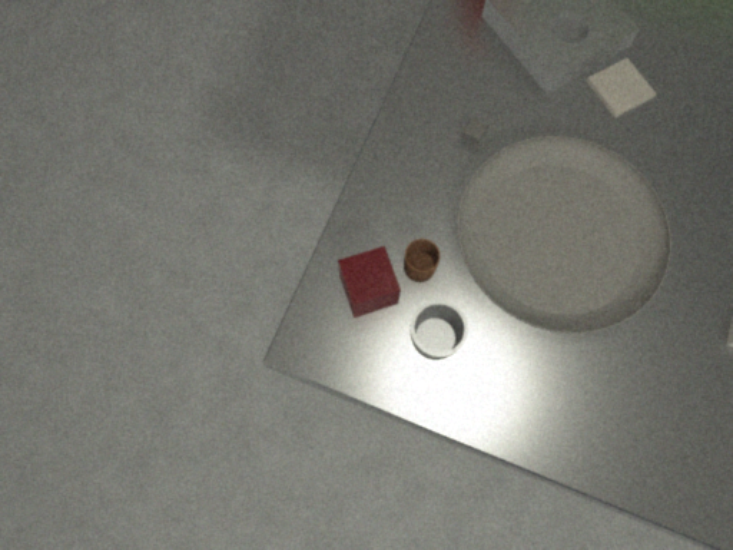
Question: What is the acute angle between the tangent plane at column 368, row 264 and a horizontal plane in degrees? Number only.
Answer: 0

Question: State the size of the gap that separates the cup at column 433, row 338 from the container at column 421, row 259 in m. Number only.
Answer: 0.030

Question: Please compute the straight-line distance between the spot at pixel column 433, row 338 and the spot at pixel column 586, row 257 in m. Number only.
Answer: 0.181

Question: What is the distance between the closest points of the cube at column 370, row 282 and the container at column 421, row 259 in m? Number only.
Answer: 0.016

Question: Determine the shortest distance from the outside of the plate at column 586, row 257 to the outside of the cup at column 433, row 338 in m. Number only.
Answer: 0.035

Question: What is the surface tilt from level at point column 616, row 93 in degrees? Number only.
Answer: 0

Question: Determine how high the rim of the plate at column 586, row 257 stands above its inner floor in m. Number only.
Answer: 0.020

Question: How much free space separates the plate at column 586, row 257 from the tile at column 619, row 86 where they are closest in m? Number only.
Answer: 0.059

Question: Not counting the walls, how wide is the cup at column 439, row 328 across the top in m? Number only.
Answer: 0.047

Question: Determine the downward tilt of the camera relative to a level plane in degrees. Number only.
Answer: 71

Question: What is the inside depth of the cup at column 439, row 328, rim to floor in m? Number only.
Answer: 0.038

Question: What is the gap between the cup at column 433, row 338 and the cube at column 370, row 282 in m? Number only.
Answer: 0.023

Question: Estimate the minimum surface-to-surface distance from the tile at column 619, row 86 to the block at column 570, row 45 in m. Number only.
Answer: 0.010

